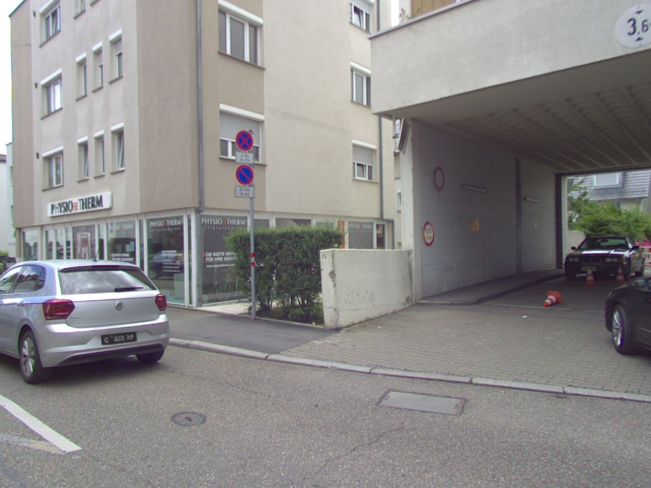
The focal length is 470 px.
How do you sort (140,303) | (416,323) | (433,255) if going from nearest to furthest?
(140,303), (416,323), (433,255)

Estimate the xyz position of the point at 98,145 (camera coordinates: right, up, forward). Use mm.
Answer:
(-7503, 3170, 15068)

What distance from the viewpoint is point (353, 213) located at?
17005mm

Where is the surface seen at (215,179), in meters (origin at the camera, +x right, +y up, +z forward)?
(-2.90, 1.63, 12.18)

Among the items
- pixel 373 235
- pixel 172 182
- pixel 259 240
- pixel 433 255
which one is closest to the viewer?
pixel 259 240

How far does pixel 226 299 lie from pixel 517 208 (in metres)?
9.80

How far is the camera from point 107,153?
14.4 meters

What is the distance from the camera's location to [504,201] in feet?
48.9

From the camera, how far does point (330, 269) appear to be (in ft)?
27.2

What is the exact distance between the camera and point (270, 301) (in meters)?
9.47

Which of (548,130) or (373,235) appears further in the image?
(373,235)

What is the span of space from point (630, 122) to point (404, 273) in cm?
663

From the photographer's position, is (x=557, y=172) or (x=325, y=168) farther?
(x=557, y=172)

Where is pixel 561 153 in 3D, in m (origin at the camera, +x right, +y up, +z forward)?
(7.35, 2.75, 15.31)

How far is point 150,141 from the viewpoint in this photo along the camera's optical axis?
42.1 feet

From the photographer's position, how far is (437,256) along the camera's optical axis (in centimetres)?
1121

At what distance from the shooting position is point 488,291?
1161 centimetres

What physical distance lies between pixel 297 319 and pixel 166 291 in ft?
14.1

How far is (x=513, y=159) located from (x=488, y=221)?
306cm

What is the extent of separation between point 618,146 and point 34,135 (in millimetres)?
20682

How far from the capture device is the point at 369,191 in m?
17.9

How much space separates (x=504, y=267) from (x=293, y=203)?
672cm
